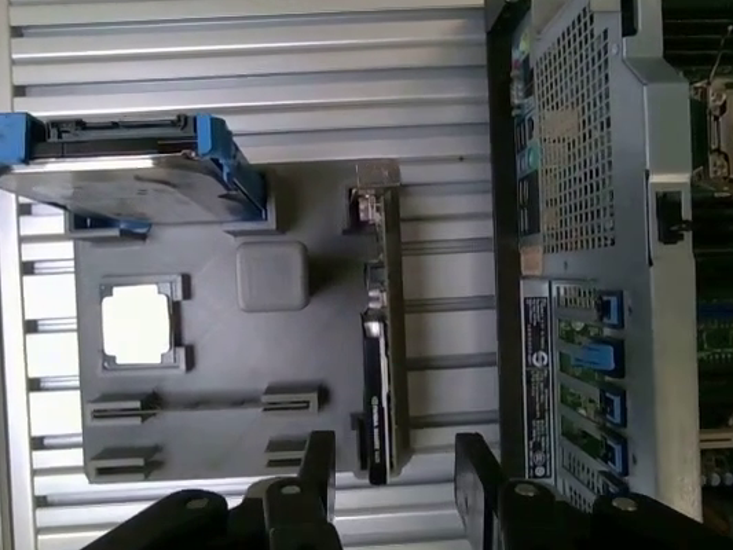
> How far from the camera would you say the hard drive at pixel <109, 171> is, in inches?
It's roughly 8.5 in from the lens.
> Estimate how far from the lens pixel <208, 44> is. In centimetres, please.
It's about 36.6 cm away.
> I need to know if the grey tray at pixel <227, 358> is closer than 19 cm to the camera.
no
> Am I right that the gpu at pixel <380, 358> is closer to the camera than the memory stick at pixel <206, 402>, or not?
yes
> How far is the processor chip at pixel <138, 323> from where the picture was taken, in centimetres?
About 34.0 cm from the camera.
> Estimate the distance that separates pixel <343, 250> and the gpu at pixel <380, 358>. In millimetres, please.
Best guess: 98 mm.
